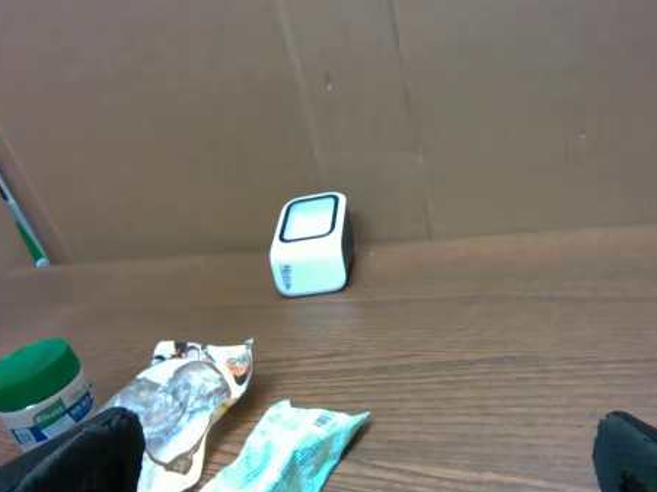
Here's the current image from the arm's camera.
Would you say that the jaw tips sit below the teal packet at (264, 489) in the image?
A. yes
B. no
B
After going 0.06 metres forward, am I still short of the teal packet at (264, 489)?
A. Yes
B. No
A
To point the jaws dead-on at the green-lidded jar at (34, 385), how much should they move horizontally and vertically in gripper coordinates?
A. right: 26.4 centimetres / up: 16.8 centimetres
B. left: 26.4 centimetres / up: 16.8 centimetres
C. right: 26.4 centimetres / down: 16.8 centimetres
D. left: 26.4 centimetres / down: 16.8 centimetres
D
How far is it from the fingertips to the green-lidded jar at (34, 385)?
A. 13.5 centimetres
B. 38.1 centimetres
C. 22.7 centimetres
B
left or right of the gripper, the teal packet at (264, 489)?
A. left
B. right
A
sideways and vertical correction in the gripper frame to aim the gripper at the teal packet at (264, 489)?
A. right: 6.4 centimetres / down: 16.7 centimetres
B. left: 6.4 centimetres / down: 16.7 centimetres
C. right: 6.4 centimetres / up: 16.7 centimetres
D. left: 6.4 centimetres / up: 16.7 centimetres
B
